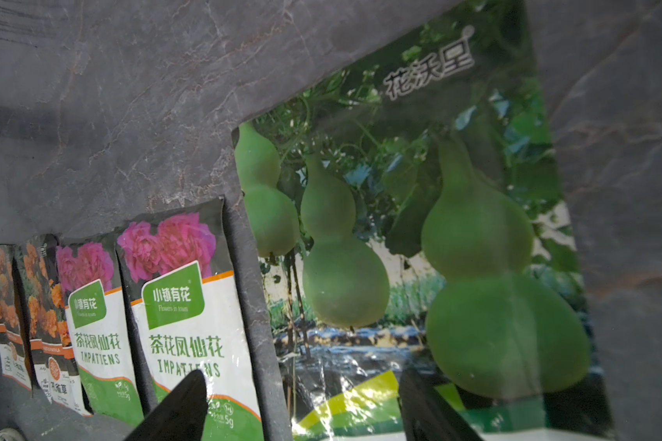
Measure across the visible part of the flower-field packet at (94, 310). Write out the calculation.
True span ≈ 14.8 cm
Endpoints: (83, 240), (112, 416)
Span in pixels = √((112 − 83)² + (416 − 240)²) = 178 px
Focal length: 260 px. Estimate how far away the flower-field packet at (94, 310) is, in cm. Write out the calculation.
Distance = focal length × true span ÷ span in pixels = 260 × 14.8 ÷ 178 = 21.6 cm
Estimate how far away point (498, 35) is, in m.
0.08
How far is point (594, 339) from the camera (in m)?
0.08
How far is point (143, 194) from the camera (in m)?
0.18
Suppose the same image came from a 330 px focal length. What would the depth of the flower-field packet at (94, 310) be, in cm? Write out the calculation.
Distance = focal length × true span ÷ span in pixels = 330 × 14.8 ÷ 178 = 27.4 cm
